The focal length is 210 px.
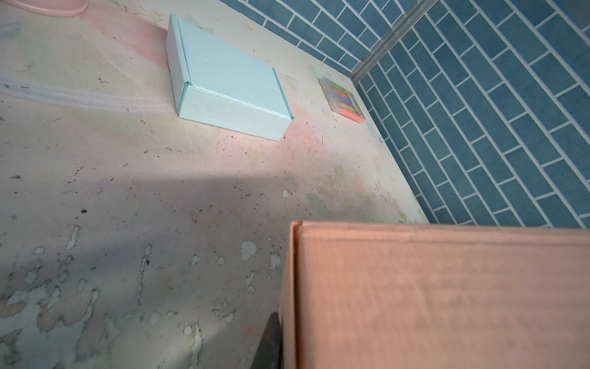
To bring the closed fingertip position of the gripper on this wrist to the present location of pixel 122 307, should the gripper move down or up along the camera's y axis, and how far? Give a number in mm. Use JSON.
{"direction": "down", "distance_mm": 18}

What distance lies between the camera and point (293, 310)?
0.083 metres

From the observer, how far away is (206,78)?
0.231m

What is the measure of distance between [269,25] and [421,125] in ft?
1.799

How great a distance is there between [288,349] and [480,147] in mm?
774

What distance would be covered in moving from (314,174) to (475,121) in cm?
56.3

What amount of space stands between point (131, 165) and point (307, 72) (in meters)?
0.493

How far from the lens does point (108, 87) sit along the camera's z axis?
20.5 cm

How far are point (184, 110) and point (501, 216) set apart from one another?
791 mm

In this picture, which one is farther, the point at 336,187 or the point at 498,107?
the point at 498,107

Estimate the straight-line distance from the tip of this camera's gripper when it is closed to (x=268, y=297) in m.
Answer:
0.128

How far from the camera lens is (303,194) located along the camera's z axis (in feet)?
1.046

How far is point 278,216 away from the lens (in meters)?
0.269

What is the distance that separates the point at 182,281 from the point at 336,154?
36.4cm

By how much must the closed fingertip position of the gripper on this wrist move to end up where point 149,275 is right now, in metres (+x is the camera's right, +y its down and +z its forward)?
(-0.107, 0.003, 0.068)

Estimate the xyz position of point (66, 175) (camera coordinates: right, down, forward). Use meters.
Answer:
(-0.168, -0.019, 0.158)

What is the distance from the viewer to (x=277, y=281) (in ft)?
0.749

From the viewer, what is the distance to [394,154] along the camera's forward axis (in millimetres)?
756

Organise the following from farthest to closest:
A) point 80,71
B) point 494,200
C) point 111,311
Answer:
point 494,200 → point 80,71 → point 111,311

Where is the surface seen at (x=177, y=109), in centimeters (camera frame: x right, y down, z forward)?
(-12.5, -9.8, 23.6)

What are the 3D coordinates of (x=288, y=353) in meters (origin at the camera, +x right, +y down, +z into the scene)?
(0.000, 0.047, 0.069)

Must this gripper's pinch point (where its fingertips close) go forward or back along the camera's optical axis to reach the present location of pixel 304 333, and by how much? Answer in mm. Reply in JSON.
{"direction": "back", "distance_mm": 20}

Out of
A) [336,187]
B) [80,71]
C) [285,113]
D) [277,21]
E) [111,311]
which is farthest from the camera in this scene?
[277,21]

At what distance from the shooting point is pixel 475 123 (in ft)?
1.924

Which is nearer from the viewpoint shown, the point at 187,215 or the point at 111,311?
the point at 111,311

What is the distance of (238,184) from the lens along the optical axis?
9.89 inches

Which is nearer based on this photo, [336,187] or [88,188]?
[88,188]
